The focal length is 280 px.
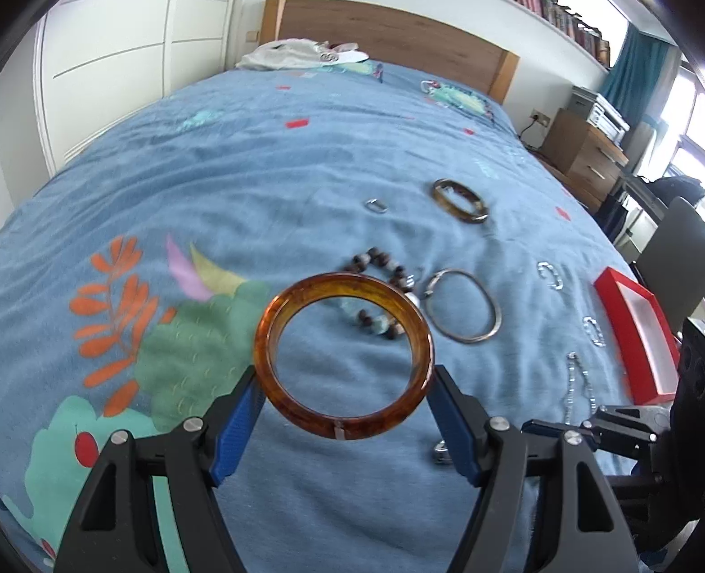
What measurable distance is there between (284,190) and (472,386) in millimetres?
228

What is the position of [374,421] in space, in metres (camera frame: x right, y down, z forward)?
(0.008, 0.049, 0.093)

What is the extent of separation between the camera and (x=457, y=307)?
20.7 cm

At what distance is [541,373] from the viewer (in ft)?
0.577

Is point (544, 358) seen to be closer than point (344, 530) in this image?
No

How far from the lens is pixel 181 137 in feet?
1.000

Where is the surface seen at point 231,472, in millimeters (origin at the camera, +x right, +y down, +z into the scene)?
(-37, 57, 65)

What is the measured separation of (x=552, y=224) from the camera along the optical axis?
1.228 ft

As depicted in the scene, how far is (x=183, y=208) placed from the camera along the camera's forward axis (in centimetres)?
20.8

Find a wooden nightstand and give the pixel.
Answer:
(581, 158)

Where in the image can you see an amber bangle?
(302, 416)

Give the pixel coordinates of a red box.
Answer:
(639,339)

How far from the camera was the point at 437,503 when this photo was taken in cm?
11.4

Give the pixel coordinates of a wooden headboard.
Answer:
(396,33)

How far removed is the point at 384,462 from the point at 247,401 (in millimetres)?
86

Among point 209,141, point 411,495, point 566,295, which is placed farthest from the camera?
point 209,141

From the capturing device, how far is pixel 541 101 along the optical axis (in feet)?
4.074

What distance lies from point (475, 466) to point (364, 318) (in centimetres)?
12.2

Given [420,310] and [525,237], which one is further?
[525,237]

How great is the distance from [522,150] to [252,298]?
108.0 centimetres

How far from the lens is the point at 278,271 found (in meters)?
0.187
